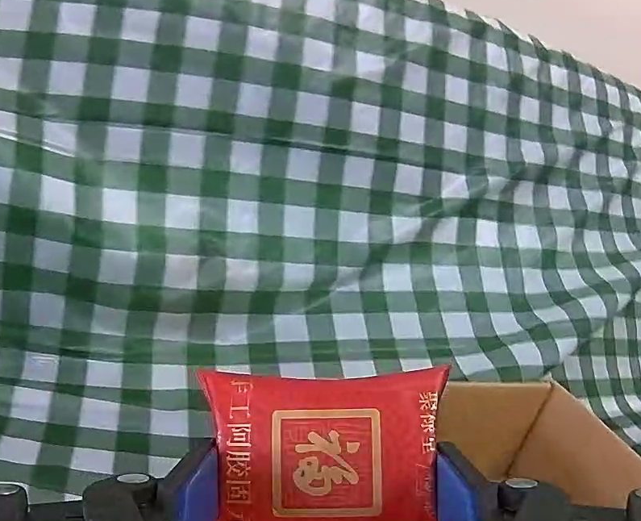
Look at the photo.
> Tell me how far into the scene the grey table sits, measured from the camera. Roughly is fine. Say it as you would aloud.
Not in the image.
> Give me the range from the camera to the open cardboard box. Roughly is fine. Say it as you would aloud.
Nineteen inches.
